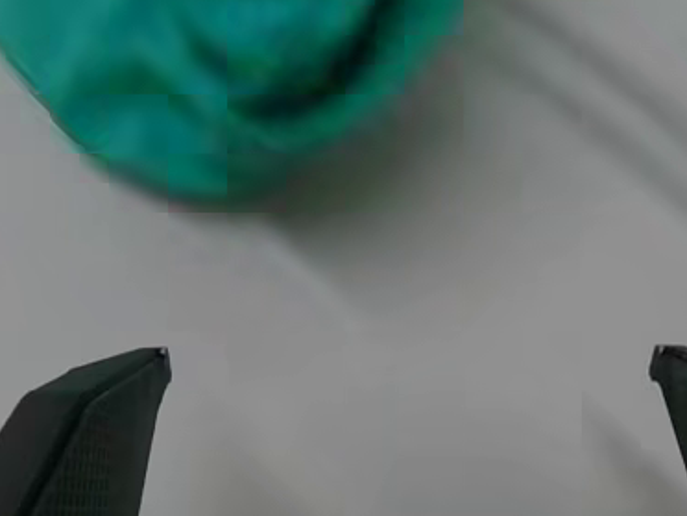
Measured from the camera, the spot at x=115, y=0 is 0.166 m away.
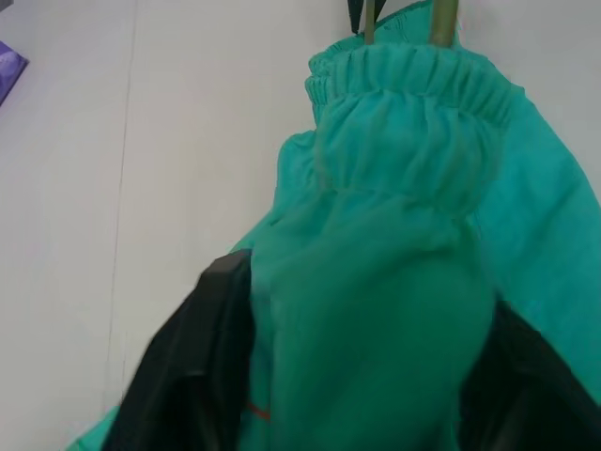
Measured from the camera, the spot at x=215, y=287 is 0.071 m away.
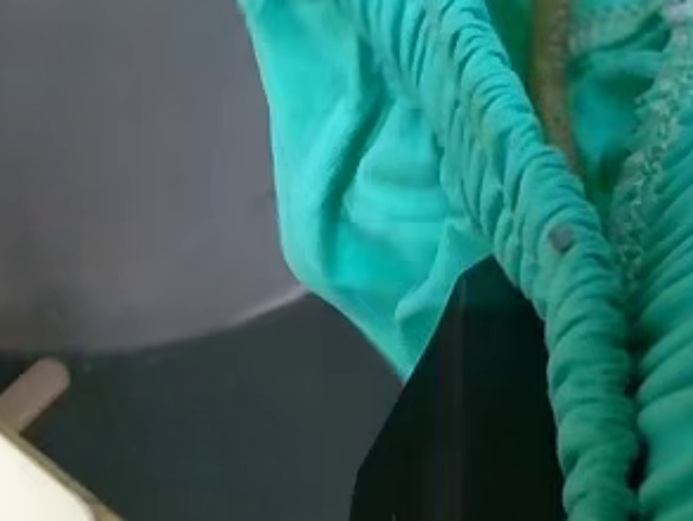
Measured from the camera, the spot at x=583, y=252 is 0.068 m away.
